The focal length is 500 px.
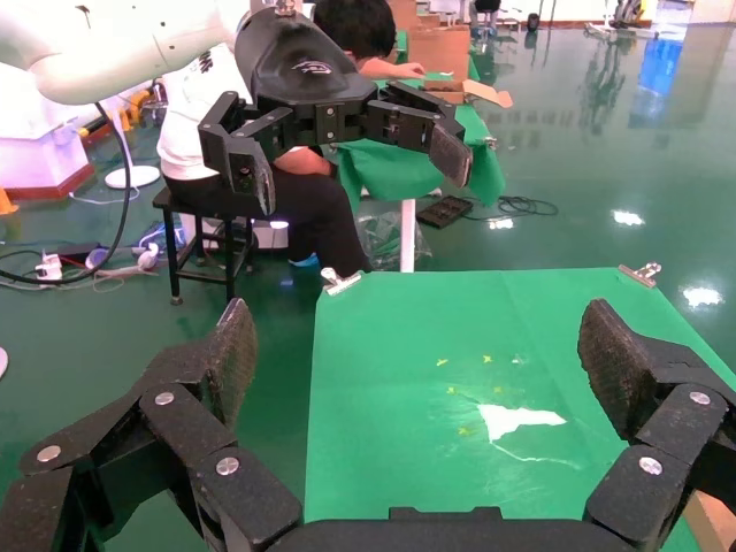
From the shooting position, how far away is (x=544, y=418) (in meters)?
0.607

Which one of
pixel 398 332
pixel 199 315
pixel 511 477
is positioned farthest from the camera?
pixel 199 315

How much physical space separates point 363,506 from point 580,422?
0.923 feet

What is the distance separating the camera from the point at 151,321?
6.208 feet

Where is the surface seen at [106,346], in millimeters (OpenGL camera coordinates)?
(-919, -249, -1780)

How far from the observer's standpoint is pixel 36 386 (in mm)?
1632

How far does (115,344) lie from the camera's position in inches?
70.60

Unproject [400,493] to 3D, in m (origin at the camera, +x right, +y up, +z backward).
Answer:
(0.035, -0.232, -0.529)

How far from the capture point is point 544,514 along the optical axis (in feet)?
1.657

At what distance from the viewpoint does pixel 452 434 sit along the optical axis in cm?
59.1

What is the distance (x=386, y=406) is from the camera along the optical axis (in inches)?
24.79

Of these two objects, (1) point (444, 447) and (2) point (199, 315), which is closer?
(1) point (444, 447)

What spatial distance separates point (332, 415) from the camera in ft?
2.033

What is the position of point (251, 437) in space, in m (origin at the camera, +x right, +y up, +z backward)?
(-0.336, -0.467, -1.451)

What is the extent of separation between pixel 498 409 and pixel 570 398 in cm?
9.8

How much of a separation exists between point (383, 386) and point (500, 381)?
156 mm

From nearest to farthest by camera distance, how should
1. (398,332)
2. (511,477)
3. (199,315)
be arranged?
1. (511,477)
2. (398,332)
3. (199,315)

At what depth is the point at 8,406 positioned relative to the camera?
1568mm

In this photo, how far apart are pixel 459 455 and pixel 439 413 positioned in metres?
0.064

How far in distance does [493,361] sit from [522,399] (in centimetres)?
7.3

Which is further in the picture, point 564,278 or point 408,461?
point 564,278

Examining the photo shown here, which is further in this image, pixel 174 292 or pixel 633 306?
pixel 174 292

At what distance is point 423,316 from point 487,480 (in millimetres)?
290
